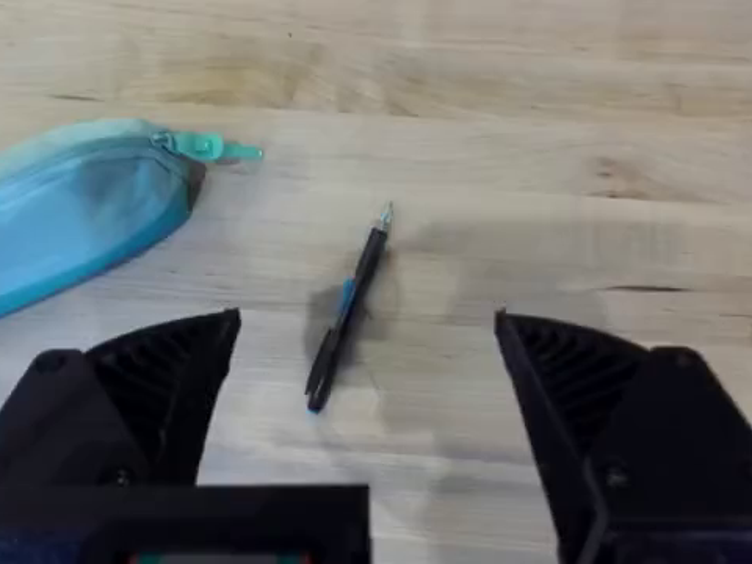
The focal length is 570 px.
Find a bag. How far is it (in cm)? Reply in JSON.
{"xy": [27, 224], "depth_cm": 31.7}
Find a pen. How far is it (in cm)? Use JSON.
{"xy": [357, 284], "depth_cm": 37.7}
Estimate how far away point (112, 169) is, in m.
0.319
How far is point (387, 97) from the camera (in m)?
0.385
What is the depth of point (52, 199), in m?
0.309
